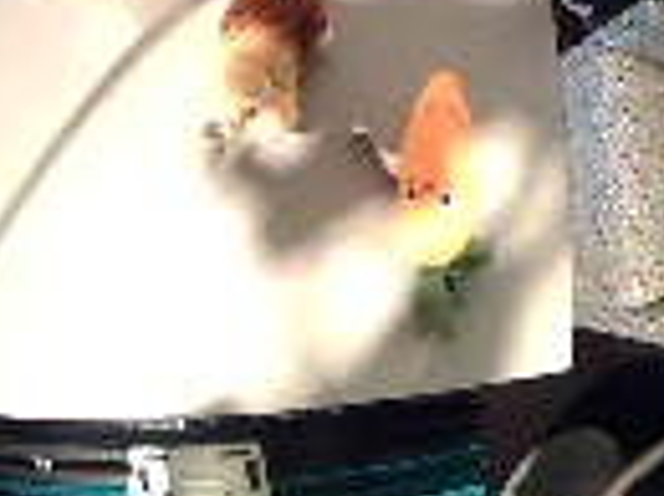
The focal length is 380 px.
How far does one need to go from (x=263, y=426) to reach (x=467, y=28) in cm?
43.7

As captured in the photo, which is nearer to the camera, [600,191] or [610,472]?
[600,191]

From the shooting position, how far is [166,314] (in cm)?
30.5

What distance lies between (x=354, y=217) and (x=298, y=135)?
82 millimetres

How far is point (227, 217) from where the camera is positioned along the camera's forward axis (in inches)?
12.31

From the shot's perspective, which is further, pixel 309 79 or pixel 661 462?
pixel 661 462

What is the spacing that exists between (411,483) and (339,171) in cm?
32.2

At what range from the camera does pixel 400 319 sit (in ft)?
1.055

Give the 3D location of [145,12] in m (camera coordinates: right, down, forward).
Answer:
(-0.179, -0.209, 0.312)

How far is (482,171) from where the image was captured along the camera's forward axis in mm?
334

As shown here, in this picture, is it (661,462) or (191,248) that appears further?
(661,462)

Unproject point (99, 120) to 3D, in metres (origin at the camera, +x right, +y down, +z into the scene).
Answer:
(-0.201, -0.108, 0.306)

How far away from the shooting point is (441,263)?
296 mm

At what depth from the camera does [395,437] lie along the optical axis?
0.361 metres

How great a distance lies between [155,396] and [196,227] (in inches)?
5.52

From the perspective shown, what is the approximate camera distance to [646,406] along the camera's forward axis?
3.940 ft

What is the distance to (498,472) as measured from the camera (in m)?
1.126

